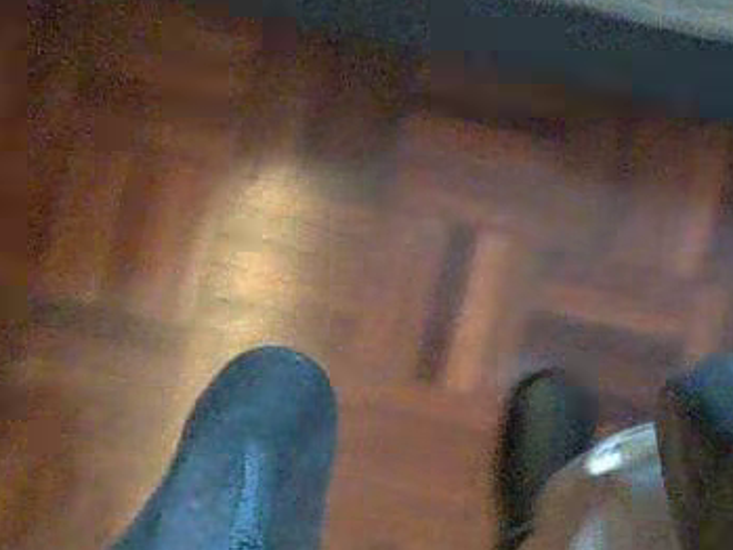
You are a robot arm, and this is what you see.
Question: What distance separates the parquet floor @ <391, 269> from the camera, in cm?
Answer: That's 67.0 centimetres.

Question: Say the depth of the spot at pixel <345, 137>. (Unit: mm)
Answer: Roughly 682 millimetres.

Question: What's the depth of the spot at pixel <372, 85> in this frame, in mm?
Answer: It's 683 millimetres away.

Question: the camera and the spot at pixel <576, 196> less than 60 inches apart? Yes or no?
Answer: yes

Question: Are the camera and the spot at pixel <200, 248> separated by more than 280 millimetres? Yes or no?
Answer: yes

